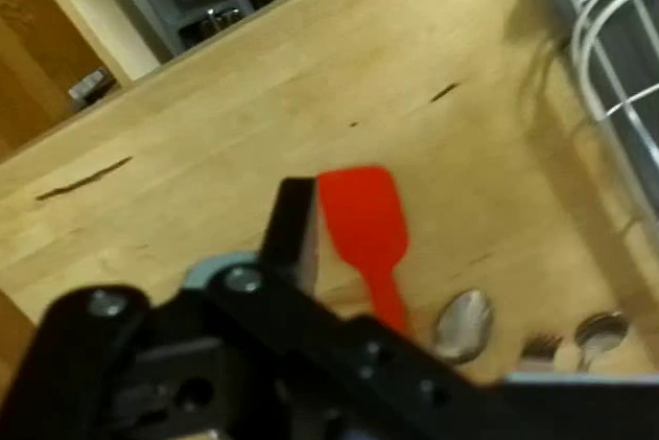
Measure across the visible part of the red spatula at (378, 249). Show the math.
Physical span ≈ 4.9 cm
Edge pixels: (343, 260), (407, 242)
Span in pixels = √((407 - 343)² + (260 - 242)²) = 66 px
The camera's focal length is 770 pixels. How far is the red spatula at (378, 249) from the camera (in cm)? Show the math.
Depth = focal length · physical span / span in pixels = 770 · 4.9 / 66 = 57.2 cm
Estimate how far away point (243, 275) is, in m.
0.114
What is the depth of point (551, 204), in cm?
55.5
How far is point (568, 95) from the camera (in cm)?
51.9
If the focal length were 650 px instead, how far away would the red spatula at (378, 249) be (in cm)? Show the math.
Depth = focal length · physical span / span in pixels = 650 · 4.9 / 66 = 48.3 cm
